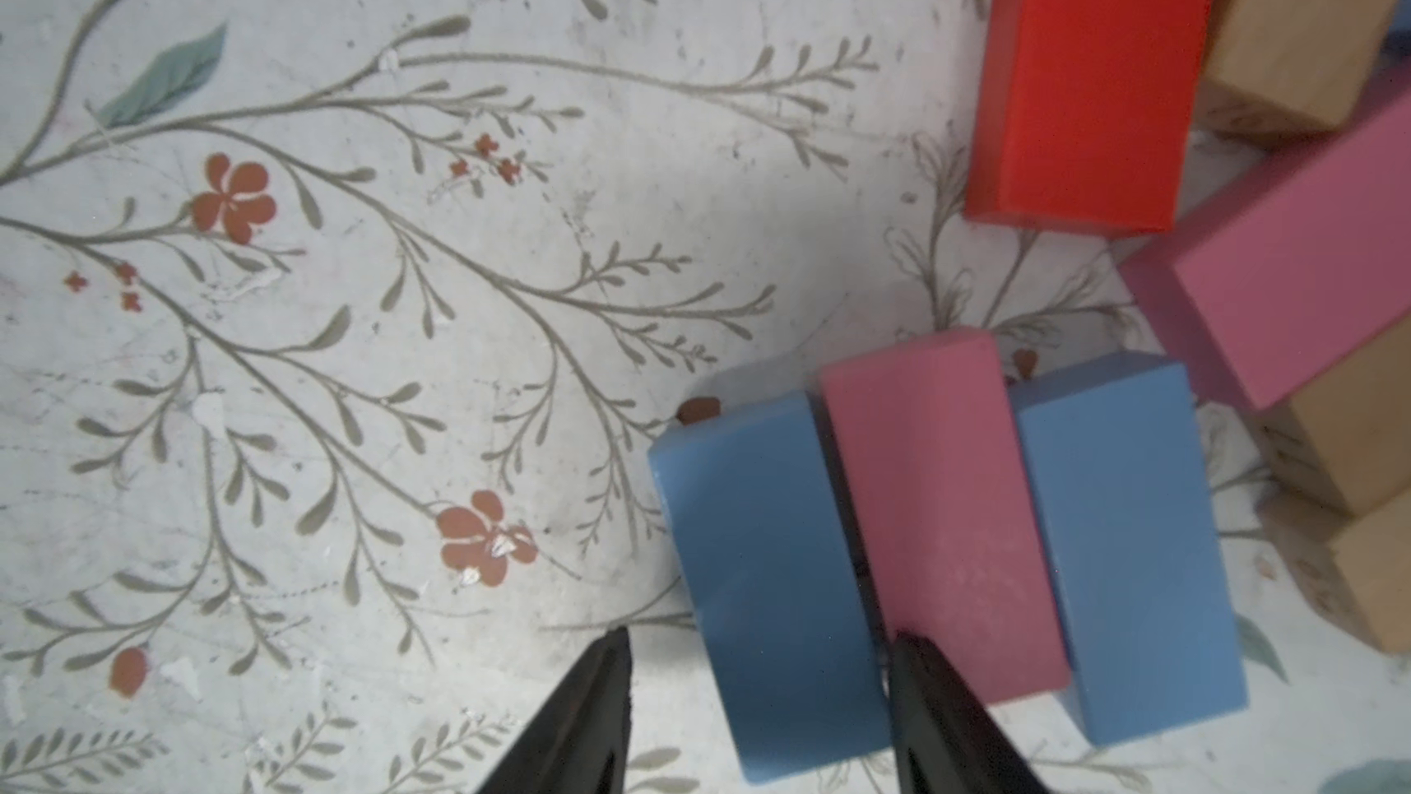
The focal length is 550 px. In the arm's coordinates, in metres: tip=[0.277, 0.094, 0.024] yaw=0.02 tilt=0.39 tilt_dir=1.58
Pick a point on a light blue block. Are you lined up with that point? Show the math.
Light blue block: pixel (762, 578)
Going straight down, the gripper lands at: (770, 659)
Offset right in the image ≈ -0.002 m
Offset up in the image ≈ 0.014 m
Image right, in the arm's axes = (cos(yaw), sin(yaw)) = (cos(0.02), sin(0.02)) = (1.000, 0.020)
Image up, in the arm's axes = (-sin(yaw), cos(yaw)) = (-0.020, 1.000)
Move = offset right · image right + offset up · image up = -0.002 · (1.000, 0.020) + 0.014 · (-0.020, 1.000) = (-0.002, 0.014) m
Goal = tip + move = (0.277, 0.094) + (-0.002, 0.014) = (0.275, 0.108) m
Distance to move = √((-0.002)² + 0.014²) = 0.014 m
Lined up (within 0.02 m)? 0.014 < 0.02, so yes
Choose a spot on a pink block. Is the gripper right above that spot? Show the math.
Pink block: pixel (933, 510)
Going straight down, the gripper lands at: (770, 659)
Offset right in the image ≈ 0.028 m
Offset up in the image ≈ 0.026 m
Image right, in the arm's axes = (cos(yaw), sin(yaw)) = (cos(0.02), sin(0.02)) = (1.000, 0.020)
Image up, in the arm's axes = (-sin(yaw), cos(yaw)) = (-0.020, 1.000)
Move = offset right · image right + offset up · image up = 0.028 · (1.000, 0.020) + 0.026 · (-0.020, 1.000) = (0.027, 0.027) m
Goal = tip + move = (0.277, 0.094) + (0.027, 0.027) = (0.304, 0.121) m
Distance to move = √(0.027² + 0.027²) = 0.038 m
Lined up (within 0.02 m)? 0.038 ≥ 0.02, so no
